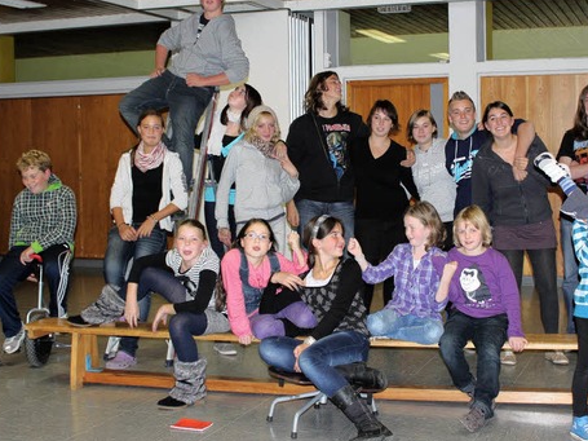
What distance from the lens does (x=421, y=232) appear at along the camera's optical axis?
16.6ft

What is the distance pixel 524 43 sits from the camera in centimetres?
986

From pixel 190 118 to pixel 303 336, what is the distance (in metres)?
1.94

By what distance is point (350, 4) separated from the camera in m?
9.83

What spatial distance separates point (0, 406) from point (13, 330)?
1223mm

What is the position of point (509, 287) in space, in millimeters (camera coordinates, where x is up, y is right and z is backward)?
(-355, 1140, -4867)

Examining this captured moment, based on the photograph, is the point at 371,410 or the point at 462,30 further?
the point at 462,30

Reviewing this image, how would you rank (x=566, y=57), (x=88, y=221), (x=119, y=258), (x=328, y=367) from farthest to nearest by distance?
(x=88, y=221), (x=566, y=57), (x=119, y=258), (x=328, y=367)

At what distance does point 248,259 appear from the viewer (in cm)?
526

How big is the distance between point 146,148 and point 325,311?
188 cm

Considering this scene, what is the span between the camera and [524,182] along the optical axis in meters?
5.67

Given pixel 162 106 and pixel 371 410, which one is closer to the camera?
pixel 371 410

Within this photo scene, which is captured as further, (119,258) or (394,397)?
(119,258)

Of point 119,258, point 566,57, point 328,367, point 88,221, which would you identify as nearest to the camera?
point 328,367

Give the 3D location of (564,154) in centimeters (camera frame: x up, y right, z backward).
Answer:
(45, 183, -621)

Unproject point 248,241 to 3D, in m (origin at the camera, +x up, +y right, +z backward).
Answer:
(-0.12, -0.25, -5.17)

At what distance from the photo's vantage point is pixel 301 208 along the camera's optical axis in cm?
637

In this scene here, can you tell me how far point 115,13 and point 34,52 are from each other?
2361 mm

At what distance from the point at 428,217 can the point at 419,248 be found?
0.18 m

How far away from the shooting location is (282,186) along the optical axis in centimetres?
625

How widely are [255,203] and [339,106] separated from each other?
937 mm

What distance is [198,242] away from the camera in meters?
5.42

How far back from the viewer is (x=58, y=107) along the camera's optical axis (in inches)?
471
